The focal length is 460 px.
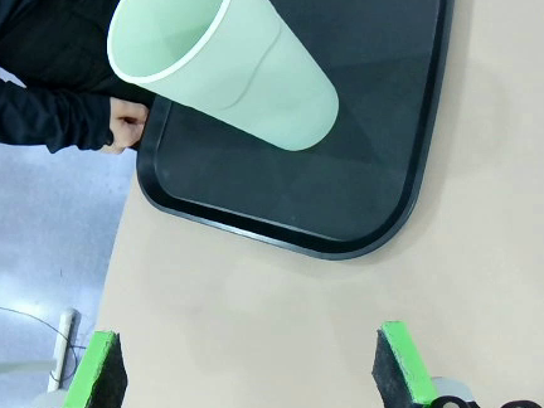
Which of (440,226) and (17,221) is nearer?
(440,226)

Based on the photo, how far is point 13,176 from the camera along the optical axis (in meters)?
2.14

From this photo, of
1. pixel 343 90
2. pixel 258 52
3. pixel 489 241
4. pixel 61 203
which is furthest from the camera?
pixel 61 203

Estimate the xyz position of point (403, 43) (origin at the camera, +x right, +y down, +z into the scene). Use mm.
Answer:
(99, -119, 317)

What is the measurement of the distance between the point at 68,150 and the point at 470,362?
1.99 metres

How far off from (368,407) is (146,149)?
29.7 centimetres

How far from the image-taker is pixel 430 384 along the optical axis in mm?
100

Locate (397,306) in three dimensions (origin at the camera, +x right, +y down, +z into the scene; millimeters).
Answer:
(83, 67, 288)

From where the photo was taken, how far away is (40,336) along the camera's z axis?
70.72 inches

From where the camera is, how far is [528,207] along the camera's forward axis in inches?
10.10

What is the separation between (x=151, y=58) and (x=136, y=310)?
9.43 inches

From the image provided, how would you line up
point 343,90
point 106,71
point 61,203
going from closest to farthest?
1. point 343,90
2. point 106,71
3. point 61,203

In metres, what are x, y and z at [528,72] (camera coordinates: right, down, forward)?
(0.176, -0.090, 0.269)

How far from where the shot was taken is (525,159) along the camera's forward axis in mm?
262

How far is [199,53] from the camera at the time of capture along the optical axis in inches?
8.05

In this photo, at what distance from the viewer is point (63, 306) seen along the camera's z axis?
1.75 m

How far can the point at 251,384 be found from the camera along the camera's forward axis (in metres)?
0.33

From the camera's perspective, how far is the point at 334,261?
12.46 inches

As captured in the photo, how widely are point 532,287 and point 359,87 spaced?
18.6 cm

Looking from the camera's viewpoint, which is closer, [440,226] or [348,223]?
[440,226]

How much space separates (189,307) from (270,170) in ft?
0.44

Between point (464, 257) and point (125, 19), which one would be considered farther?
point (464, 257)

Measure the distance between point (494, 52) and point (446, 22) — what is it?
4.1cm
